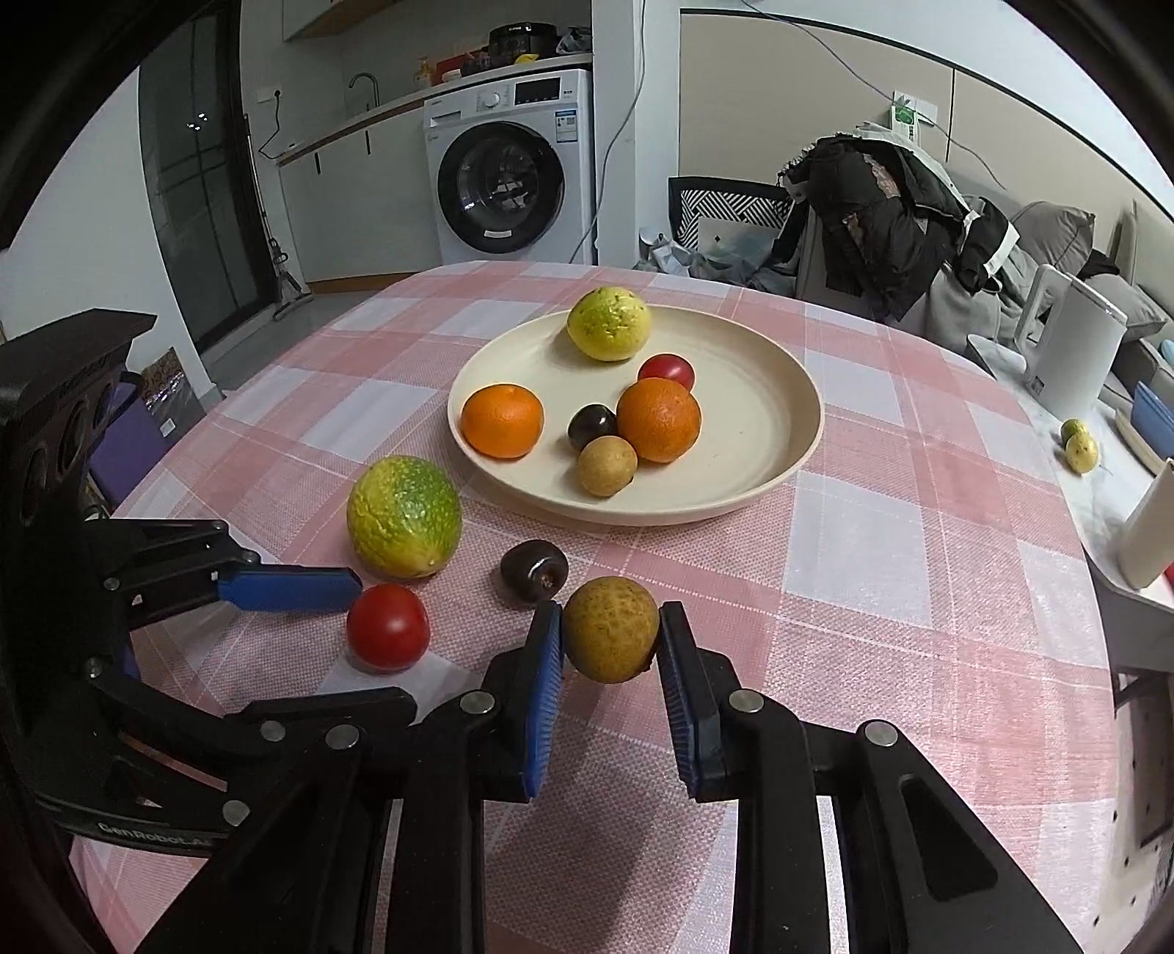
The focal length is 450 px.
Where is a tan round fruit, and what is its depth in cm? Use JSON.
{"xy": [610, 630], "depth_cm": 10.6}
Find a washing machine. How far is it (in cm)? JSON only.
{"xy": [507, 184], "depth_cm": 126.3}
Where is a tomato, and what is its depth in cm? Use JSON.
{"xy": [387, 626], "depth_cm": 13.6}
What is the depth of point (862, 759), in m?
0.061
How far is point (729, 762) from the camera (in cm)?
6.9
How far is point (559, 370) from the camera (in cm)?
27.7
